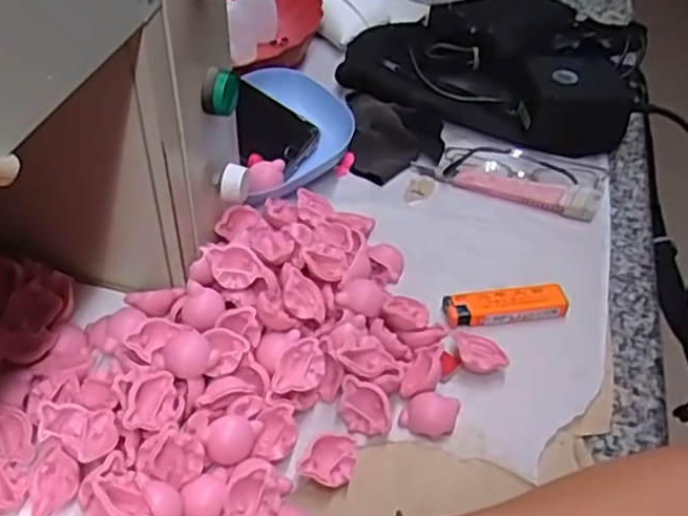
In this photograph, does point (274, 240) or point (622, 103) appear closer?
point (274, 240)

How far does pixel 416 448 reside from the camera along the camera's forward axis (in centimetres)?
43.2

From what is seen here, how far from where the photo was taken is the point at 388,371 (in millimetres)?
446

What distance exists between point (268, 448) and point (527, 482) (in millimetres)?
146

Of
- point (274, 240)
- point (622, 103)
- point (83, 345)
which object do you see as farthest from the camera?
point (622, 103)

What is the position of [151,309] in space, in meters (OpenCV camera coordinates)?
(-0.123, 0.033, 0.459)

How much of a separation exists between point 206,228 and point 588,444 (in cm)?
27.3

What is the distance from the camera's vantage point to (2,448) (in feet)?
1.281

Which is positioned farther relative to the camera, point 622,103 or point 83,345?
point 622,103

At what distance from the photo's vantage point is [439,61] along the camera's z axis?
72.0 centimetres

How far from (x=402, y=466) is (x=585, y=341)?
156 mm

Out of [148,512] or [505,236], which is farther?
[505,236]

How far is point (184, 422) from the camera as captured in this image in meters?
0.419

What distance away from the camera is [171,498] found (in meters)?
0.380

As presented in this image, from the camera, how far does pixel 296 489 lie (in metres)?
0.409

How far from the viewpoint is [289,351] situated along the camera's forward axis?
44.2 cm

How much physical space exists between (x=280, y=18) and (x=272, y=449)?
0.520 metres

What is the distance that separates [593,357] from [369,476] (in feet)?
0.557

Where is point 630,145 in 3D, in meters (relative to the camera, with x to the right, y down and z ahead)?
(0.251, -0.099, 0.652)

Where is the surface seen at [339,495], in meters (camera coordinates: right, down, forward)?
(-0.003, 0.131, 0.408)

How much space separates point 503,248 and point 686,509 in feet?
0.804

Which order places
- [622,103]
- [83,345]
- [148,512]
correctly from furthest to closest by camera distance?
[622,103] > [83,345] > [148,512]

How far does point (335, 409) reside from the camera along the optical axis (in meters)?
0.439
